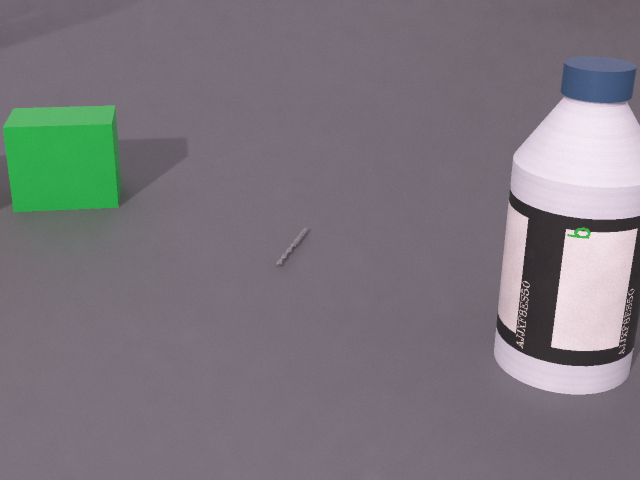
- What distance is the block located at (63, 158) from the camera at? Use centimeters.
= 60.9
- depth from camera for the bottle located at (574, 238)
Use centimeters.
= 39.3
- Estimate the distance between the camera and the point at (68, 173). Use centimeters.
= 61.3
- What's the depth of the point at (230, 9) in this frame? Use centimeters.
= 135.9
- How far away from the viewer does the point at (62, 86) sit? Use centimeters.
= 93.0
